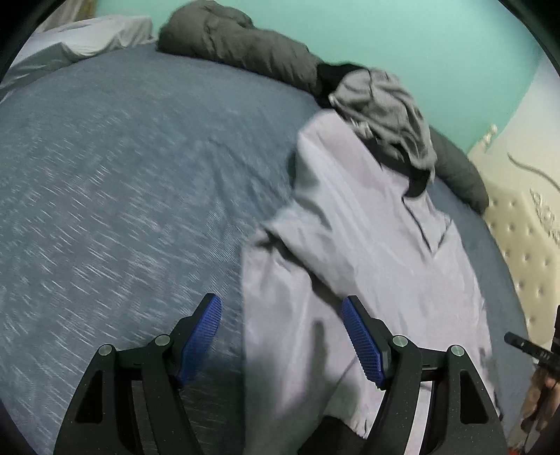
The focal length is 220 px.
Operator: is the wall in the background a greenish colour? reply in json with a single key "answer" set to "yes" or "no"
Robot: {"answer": "yes"}
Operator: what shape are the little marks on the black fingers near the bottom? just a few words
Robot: small circles
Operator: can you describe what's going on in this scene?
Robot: a pale lavender-grey garment lies spread out on a bed with a dark blue-grey cover, and more crumpled clothes or fabric sit behind it. black gripper fingers reach in from the bottom of the view, with another one at the right edge. in the background there's a cream tufted headboard and a mint green wall.
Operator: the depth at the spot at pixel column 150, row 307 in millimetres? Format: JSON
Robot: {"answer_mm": 104}
